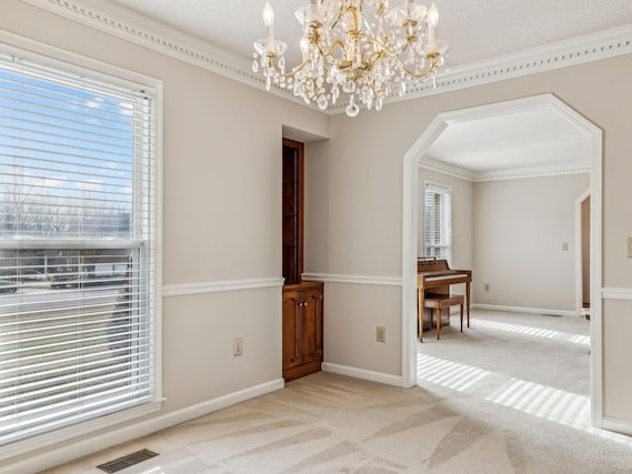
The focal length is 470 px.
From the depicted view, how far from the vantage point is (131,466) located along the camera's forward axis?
2473mm

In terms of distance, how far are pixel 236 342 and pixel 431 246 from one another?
4.95 meters

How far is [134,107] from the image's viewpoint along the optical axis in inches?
112

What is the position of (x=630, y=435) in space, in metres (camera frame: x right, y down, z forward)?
(1.96, 1.24, 3.02)

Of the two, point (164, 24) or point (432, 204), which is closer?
point (164, 24)

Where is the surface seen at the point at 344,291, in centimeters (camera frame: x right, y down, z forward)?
(26, 50, 434)

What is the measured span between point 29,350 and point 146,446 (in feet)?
2.89

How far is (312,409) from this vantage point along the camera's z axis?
340cm

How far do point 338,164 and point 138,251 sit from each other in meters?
2.14

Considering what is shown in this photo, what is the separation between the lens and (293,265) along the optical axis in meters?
4.59

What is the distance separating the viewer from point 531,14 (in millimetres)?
2837

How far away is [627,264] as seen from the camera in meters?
3.08

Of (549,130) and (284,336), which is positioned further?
(549,130)

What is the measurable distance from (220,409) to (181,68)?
2.39 metres

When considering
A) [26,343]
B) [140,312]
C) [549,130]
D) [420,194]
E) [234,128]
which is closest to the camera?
[26,343]

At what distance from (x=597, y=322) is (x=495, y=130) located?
305cm

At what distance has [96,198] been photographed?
2.65 meters

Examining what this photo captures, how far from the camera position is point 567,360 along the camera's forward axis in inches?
197

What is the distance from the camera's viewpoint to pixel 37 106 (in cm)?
238

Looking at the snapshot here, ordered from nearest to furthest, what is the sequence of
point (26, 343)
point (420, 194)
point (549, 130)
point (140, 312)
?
point (26, 343) < point (140, 312) < point (549, 130) < point (420, 194)

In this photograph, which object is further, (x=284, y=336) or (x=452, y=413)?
(x=284, y=336)

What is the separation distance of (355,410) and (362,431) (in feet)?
1.24

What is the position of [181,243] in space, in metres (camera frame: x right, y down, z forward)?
(-0.90, 0.04, 3.11)
